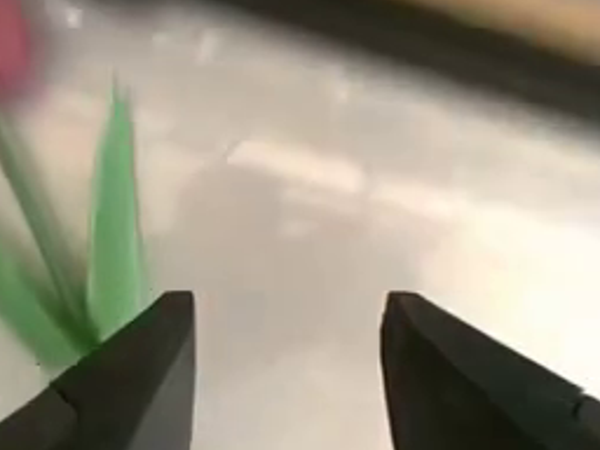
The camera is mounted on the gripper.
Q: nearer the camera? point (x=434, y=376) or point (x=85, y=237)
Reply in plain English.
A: That's point (x=434, y=376).
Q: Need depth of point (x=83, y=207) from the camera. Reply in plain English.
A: Roughly 217 mm from the viewpoint.
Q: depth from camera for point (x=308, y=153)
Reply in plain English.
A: Around 225 mm.
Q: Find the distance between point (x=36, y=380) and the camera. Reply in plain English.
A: 216 mm or so.
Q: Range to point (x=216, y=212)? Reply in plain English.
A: Around 222 mm.
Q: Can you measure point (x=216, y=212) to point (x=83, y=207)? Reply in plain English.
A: Just about 39 mm.
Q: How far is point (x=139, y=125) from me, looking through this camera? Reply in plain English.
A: 219 mm or so.
